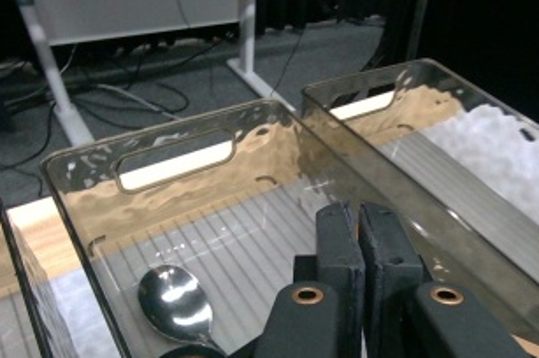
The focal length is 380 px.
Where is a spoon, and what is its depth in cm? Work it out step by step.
Position in the image: (174, 304)
Endpoints: (139, 304), (209, 304)
Span in pixels = 209 - 139 = 70 px
Real span ~ 4.0 cm
Depth = focal length * real span / span in pixels = 380 * 4.0 / 70 = 21.7 cm
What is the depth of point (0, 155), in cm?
119.3
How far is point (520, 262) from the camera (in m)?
0.302
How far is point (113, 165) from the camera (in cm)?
23.5
